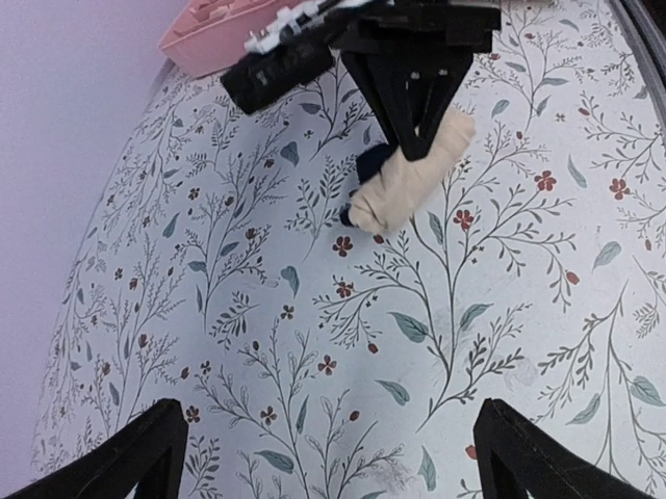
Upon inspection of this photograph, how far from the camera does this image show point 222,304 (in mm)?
303

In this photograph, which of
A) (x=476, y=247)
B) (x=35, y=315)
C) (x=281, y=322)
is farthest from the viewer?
(x=35, y=315)

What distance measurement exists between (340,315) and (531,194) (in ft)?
0.56

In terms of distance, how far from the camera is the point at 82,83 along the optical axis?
16.49 inches

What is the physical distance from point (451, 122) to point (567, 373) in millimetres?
184

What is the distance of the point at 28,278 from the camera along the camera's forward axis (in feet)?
1.23

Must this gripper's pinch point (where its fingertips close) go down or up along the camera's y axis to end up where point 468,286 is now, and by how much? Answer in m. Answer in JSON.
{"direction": "up", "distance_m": 0.023}

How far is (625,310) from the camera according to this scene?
0.18 meters

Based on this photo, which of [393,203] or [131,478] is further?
[393,203]

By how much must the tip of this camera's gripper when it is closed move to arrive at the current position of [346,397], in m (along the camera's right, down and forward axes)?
(0.011, 0.055, 0.138)

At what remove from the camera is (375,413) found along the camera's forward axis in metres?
0.22

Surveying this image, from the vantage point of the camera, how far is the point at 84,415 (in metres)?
0.32

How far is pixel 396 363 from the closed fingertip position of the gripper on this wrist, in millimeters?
145

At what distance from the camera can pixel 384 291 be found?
25.2 cm

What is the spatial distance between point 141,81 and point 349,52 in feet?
1.67

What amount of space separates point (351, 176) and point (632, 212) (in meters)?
0.23

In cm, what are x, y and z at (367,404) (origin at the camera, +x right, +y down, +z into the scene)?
(2.6, 11.0, 22.5)

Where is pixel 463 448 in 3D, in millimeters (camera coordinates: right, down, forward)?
(85, 130, 189)

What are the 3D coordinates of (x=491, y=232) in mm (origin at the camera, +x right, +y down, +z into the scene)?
(116, -9, 237)

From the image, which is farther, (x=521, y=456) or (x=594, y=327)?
(x=594, y=327)

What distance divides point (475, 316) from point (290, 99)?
0.985 ft

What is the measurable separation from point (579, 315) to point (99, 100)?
2.141ft

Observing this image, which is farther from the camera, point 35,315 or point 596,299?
point 35,315

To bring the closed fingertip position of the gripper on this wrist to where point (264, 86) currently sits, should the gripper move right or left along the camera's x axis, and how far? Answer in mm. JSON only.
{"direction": "left", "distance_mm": 31}

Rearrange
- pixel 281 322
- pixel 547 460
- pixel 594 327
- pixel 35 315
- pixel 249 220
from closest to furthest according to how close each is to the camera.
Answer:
pixel 547 460 < pixel 594 327 < pixel 281 322 < pixel 249 220 < pixel 35 315

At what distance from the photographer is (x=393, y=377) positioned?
0.740 feet

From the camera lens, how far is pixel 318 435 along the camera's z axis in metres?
0.23
